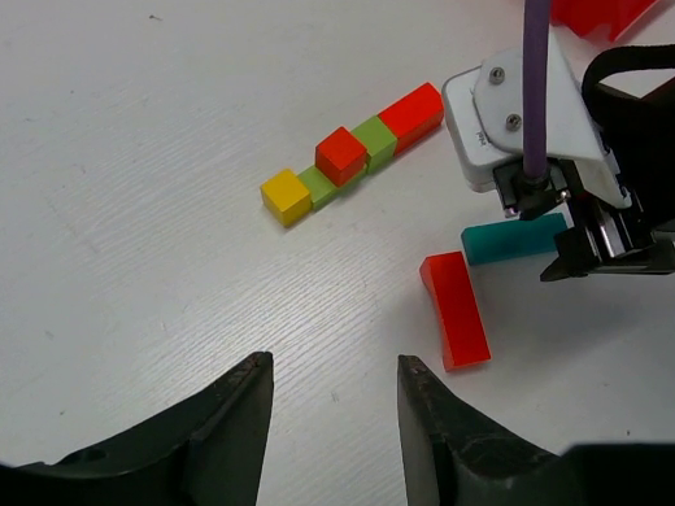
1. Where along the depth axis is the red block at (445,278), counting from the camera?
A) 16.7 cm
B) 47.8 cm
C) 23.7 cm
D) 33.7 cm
D)
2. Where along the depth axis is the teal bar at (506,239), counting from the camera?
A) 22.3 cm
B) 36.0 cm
B)
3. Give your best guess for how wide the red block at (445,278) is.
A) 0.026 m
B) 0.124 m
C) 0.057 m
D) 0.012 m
A)
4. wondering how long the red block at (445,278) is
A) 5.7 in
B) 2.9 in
B)
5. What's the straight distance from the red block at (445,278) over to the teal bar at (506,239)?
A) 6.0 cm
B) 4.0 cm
A)
